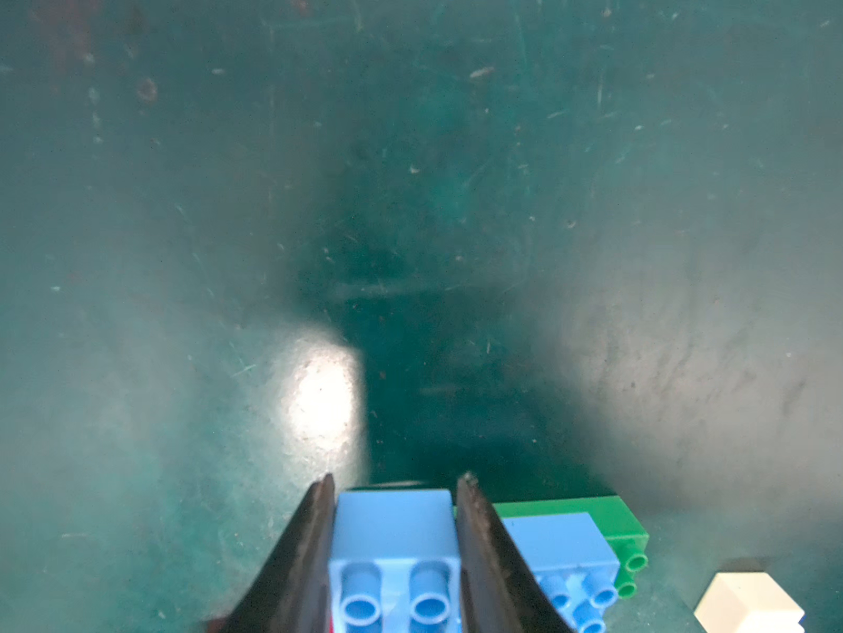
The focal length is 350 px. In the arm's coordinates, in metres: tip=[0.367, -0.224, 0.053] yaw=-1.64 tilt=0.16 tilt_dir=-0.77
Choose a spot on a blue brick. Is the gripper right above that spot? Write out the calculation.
Blue brick: at (393, 526)
Going straight down, the gripper lands at: (399, 508)
Gap right in the image ≈ -0.002 m
Gap up in the image ≈ 0.002 m
Image right, in the arm's axes = (cos(yaw), sin(yaw)) = (cos(-1.64), sin(-1.64)) = (-0.069, -0.998)
Image up, in the arm's axes = (-sin(yaw), cos(yaw)) = (0.998, -0.069)
Move = gap right * image right + gap up * image up = -0.002 * (-0.069, -0.998) + 0.002 * (0.998, -0.069) = (0.002, 0.002) m
Goal = tip + move = (0.367, -0.224) + (0.002, 0.002) = (0.369, -0.222) m
Distance to move = sqrt(0.002^2 + 0.002^2) = 0.003 m
Lined up (within 0.02 m)? 0.003 < 0.02, so yes
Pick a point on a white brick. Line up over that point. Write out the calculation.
White brick: at (748, 603)
Going straight down, the gripper lands at: (399, 508)
Gap right in the image ≈ 0.179 m
Gap up in the image ≈ -0.111 m
Image right, in the arm's axes = (cos(yaw), sin(yaw)) = (cos(-1.64), sin(-1.64)) = (-0.069, -0.998)
Image up, in the arm's axes = (-sin(yaw), cos(yaw)) = (0.998, -0.069)
Move = gap right * image right + gap up * image up = 0.179 * (-0.069, -0.998) + (-0.111) * (0.998, -0.069) = (-0.123, -0.171) m
Goal = tip + move = (0.367, -0.224) + (-0.123, -0.171) = (0.244, -0.395) m
Distance to move = sqrt((-0.123)^2 + (-0.171)^2) = 0.211 m
Lined up before moving (within 0.02 m)? 0.211 >= 0.02, so no
